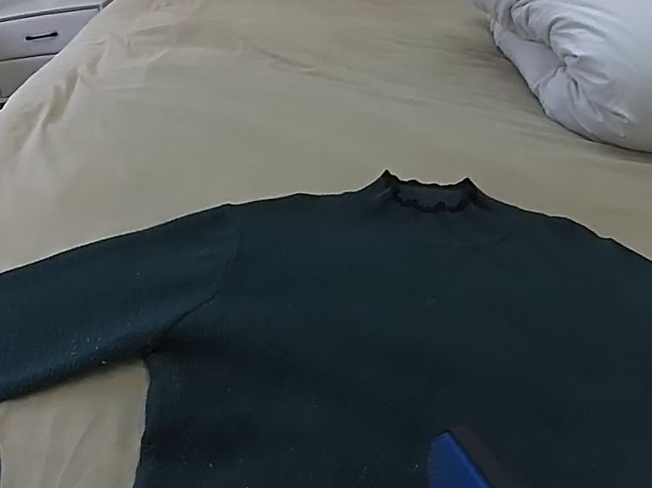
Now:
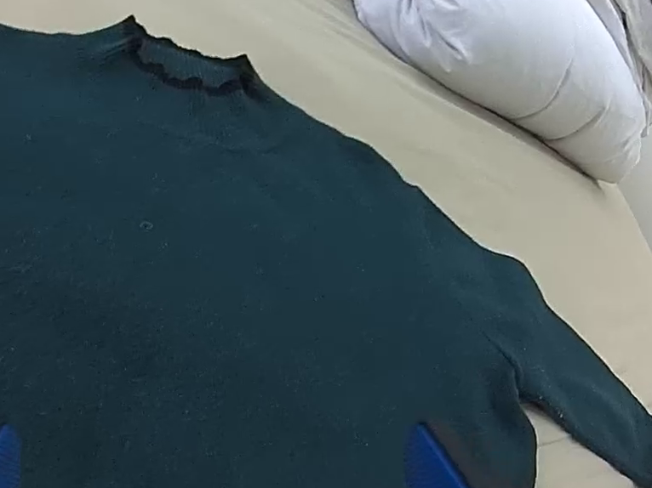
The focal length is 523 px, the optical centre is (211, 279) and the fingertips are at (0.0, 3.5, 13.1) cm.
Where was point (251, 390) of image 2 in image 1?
[509, 390]
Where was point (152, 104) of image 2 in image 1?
[417, 228]
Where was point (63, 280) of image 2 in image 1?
[388, 339]
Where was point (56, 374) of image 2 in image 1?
[391, 388]
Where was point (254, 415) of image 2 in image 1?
[513, 404]
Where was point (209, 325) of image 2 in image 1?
[478, 354]
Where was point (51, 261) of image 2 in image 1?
[379, 329]
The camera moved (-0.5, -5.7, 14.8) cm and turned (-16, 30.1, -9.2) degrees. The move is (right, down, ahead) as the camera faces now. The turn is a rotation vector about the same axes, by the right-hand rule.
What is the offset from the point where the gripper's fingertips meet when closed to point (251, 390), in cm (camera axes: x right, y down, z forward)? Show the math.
Same point in image 1: (509, 390)
Lens distortion: too large to triangulate
Depth by eye ≈ 22.2 cm
Right of the camera = (x − centre x) × depth ÷ focal length = (251 − 211) × 22.2 ÷ 523 = 1.7 cm
Down from the camera = (y − centre y) × depth ÷ focal length = (390 − 279) × 22.2 ÷ 523 = 4.7 cm
From the fingertips = (right, down, depth) − fingertips = (1.7, 4.7, 22.2) − (0.0, 3.5, 13.1) = (1.7, 1.2, 9.1) cm
If I closed now, would that point be between the fingertips? no
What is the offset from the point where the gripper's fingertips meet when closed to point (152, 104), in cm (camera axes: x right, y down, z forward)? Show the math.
Same point in image 1: (417, 228)
Lens distortion: too large to triangulate
Depth by eye ≈ 29.5 cm
Right of the camera ≈ -3.5 cm
Down from the camera ≈ -10.3 cm
From the fingertips = (right, down, depth) − fingertips = (-3.5, -10.3, 29.5) − (0.0, 3.5, 13.1) = (-3.5, -13.8, 16.4) cm
If I closed now, would that point be between the fingertips? no
